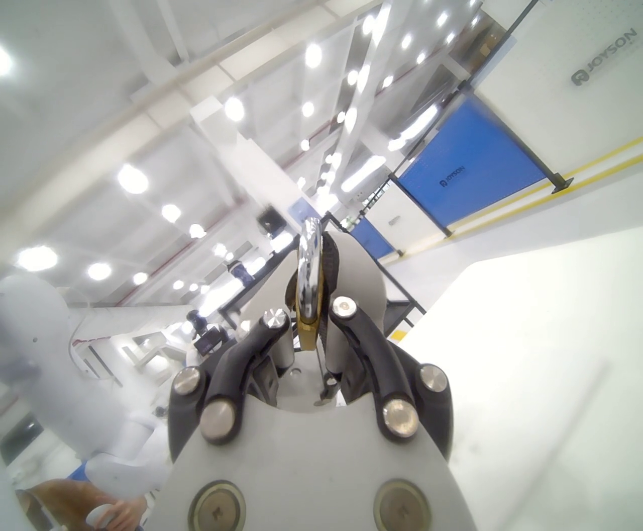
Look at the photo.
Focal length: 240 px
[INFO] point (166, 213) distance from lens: 503.6 cm.
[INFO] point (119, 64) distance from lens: 298.0 cm.
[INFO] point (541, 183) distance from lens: 206.1 cm.
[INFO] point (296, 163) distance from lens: 633.2 cm.
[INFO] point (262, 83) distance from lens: 424.8 cm.
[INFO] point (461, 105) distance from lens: 208.8 cm.
